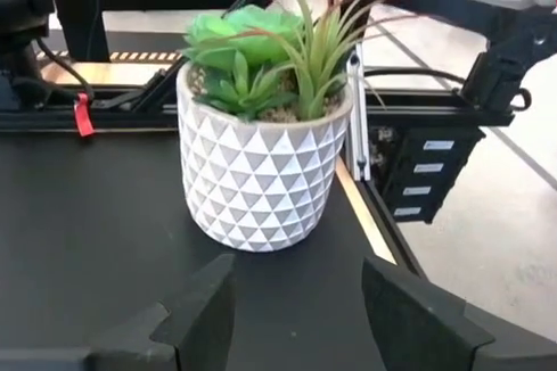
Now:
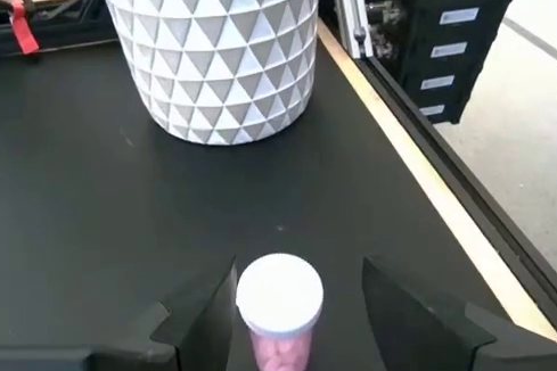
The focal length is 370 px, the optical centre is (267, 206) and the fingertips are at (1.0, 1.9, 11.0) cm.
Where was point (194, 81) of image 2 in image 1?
[231, 189]
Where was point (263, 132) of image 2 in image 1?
[277, 235]
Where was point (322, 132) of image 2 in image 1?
[326, 243]
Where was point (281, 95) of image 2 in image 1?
[298, 209]
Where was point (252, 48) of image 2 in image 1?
[281, 177]
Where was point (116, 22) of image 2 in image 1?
[182, 132]
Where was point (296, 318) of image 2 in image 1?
out of view
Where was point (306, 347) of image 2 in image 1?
out of view
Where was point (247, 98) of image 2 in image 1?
[269, 209]
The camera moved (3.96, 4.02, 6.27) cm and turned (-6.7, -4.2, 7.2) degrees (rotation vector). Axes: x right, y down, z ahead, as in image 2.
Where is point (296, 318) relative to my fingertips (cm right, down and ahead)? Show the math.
In image 1: out of view, so can't triangulate
Depth ≈ 11.1 cm
Right of the camera = (x - centre x) × depth / focal length = (296 - 267) × 11.1 / 370 = 0.9 cm
Down from the camera = (y - centre y) × depth / focal length = (318 - 206) × 11.1 / 370 = 3.4 cm
From the fingertips = (right, down, depth) - fingertips = (0.9, 3.4, 11.1) - (1.0, 1.9, 11.0) = (-0.1, 1.5, 0.1) cm
Is that point where the fingertips would close? maybe
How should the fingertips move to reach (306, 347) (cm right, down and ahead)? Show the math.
In image 1: out of view, so can't triangulate
Depth ≈ 13.4 cm
Right of the camera = (x - centre x) × depth / focal length = (306 - 267) × 13.4 / 370 = 1.4 cm
Down from the camera = (y - centre y) × depth / focal length = (347 - 206) × 13.4 / 370 = 5.1 cm
From the fingertips = (right, down, depth) - fingertips = (1.4, 5.1, 13.4) - (1.0, 1.9, 11.0) = (0.4, 3.2, 2.4) cm
Is that point where the fingertips would close? no
